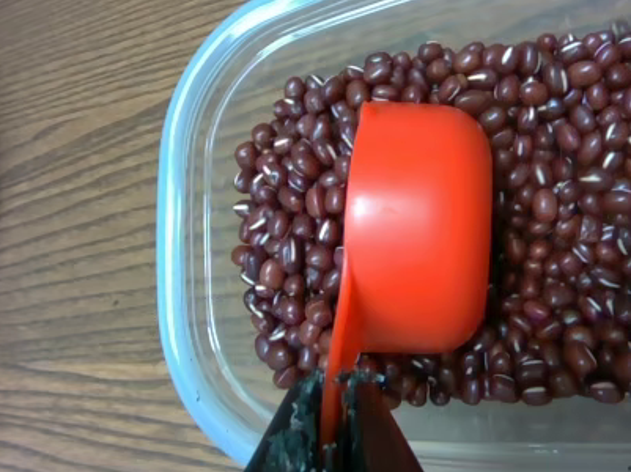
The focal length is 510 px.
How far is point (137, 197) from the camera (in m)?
0.231
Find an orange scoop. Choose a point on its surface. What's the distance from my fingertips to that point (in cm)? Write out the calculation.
Where the fingertips would meet: at (345, 405), depth: about 9.5 cm
Orange scoop: at (416, 268), depth: about 10.5 cm
Forward = object depth - fingertip depth = 10.5 - 9.5 = 1.0 cm
Right of the fingertips: about 1.4 cm
Down from the fingertips: about -2.4 cm
Total distance = sqrt(forward^2 + right^2 + down^2) = sqrt(1.0^2 + 1.4^2 + (-2.4)^2) = 3.0 cm
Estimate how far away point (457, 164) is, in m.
0.110
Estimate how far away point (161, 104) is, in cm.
23.5
